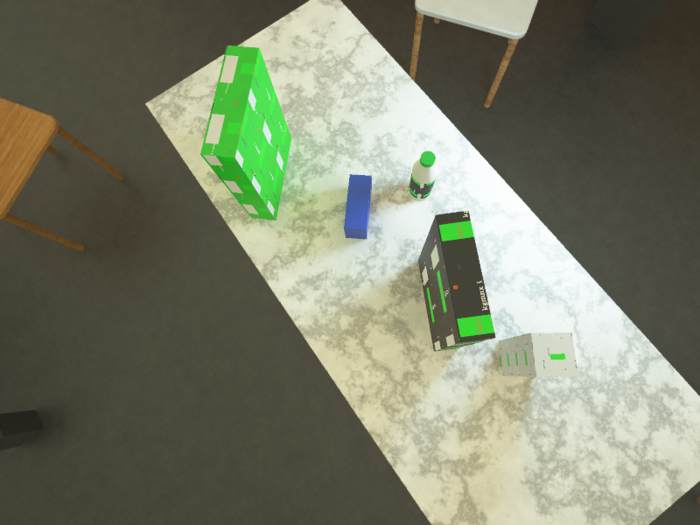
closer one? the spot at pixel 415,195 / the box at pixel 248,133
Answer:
The box at pixel 248,133
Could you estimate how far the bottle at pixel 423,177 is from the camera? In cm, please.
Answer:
About 88.1 centimetres
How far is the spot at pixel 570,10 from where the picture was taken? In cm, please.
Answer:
About 213.8 centimetres
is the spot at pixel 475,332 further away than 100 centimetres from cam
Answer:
No
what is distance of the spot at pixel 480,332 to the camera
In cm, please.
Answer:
About 63.1 centimetres
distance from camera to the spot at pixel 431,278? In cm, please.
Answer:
About 80.4 centimetres
